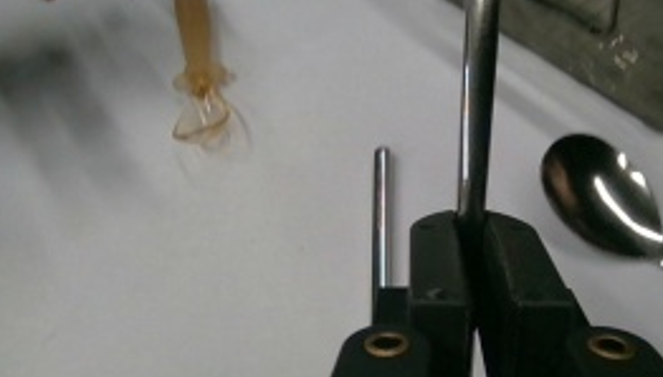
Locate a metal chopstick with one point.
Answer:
[477, 64]

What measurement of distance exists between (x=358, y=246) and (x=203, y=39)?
16.2 cm

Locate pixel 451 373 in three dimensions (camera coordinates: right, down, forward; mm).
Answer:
(16, 25, 72)

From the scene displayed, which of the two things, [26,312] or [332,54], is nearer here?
[26,312]

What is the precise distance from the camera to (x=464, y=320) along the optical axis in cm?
7.1

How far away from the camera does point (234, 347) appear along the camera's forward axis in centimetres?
20.5

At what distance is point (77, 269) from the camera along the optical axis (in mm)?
255

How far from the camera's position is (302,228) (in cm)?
22.7

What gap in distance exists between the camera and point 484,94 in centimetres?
8.5

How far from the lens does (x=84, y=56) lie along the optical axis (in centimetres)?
35.4

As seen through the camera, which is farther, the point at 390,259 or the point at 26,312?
the point at 26,312

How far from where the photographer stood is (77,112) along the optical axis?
32.3cm

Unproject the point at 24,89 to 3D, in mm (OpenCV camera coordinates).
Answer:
(-177, -57, 352)

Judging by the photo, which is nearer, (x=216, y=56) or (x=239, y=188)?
(x=239, y=188)

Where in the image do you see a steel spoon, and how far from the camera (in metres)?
[603, 193], 0.178 metres

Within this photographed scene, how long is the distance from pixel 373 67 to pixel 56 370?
0.186m

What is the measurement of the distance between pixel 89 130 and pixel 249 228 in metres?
0.127

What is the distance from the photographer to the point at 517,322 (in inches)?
2.71

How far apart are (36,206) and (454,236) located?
0.839ft
